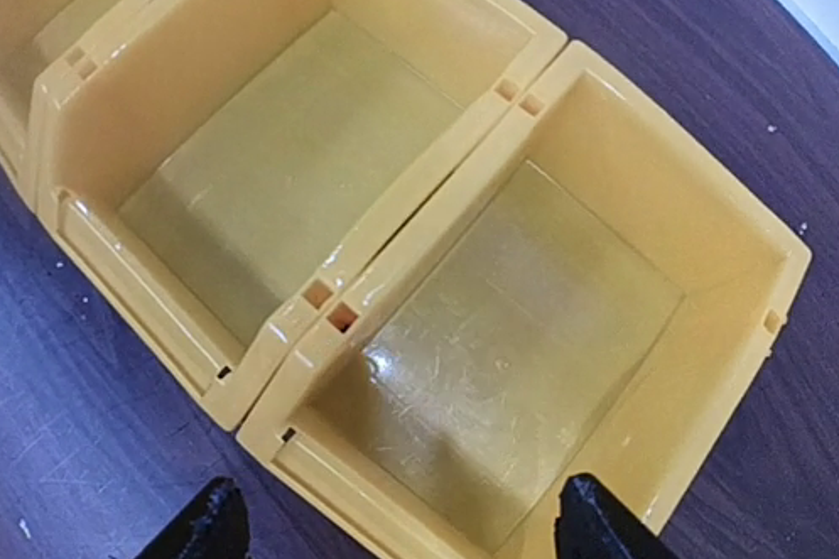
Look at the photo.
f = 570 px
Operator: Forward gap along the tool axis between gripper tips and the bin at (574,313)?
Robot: That'd be 14 centimetres.
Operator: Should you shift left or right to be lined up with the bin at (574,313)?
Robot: Right, judging by the image.
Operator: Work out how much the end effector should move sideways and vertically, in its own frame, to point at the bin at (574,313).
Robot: Shift 8 centimetres right and 5 centimetres down.
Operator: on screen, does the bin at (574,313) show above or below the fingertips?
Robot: In the 2D image, the bin at (574,313) is above the fingertips.
